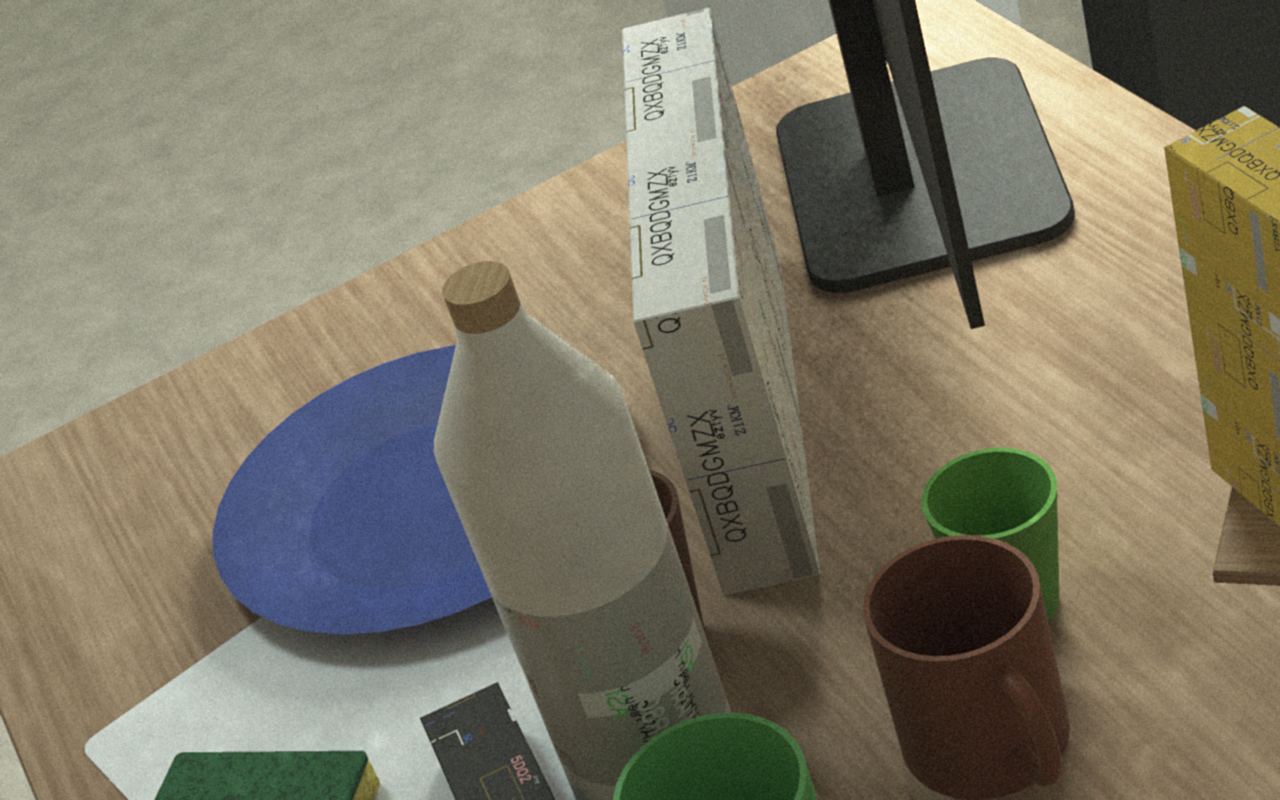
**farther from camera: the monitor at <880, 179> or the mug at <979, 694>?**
The monitor.

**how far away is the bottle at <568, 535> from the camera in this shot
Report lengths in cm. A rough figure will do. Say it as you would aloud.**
One hundred two centimetres.

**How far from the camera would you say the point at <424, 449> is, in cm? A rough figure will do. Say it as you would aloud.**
One hundred forty-three centimetres.

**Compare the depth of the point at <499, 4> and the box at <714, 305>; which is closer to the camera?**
The box at <714, 305>.

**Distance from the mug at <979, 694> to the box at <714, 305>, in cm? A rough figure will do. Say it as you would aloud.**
Twenty-three centimetres.

